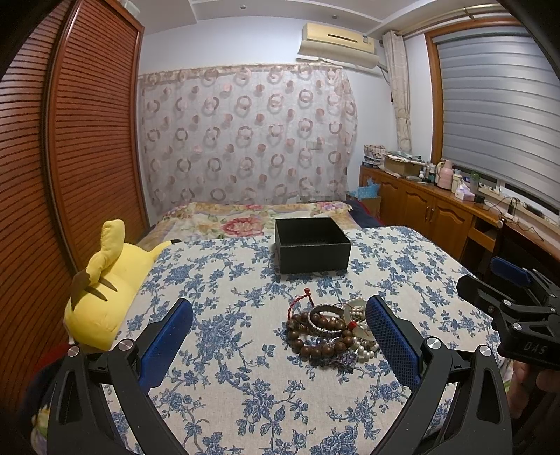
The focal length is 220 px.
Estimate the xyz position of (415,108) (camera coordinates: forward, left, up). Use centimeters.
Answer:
(162.6, -142.7, 136.6)

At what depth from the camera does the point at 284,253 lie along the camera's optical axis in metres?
0.362

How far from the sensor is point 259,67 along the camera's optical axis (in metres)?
1.658

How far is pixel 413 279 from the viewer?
352 millimetres

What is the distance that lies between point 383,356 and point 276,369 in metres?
0.133

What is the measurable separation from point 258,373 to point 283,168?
215.5 cm

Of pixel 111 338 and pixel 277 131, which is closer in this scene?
pixel 111 338

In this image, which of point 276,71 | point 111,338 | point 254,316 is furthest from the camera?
point 276,71

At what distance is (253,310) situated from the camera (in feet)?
0.990

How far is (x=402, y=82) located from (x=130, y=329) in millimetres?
2697

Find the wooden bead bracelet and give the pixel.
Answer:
(315, 338)

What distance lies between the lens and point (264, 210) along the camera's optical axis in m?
1.500

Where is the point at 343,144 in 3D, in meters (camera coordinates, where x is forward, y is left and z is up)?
(2.111, -0.696, 1.017)

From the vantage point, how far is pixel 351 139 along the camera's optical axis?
2.098 m

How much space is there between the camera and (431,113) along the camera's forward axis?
1.440 metres

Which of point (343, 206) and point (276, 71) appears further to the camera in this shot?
point (276, 71)

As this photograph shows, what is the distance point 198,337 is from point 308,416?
17.1cm

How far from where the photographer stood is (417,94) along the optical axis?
1519 millimetres
